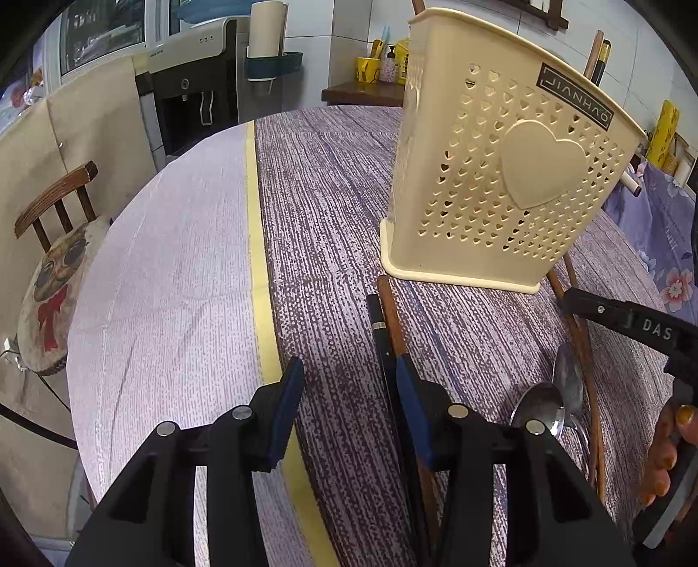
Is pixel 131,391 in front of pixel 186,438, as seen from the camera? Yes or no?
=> No.
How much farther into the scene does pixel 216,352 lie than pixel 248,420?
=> Roughly 6.0 cm.
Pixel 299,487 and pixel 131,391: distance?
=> Roughly 10.6 cm.
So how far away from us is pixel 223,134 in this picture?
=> Roughly 31.1 cm.
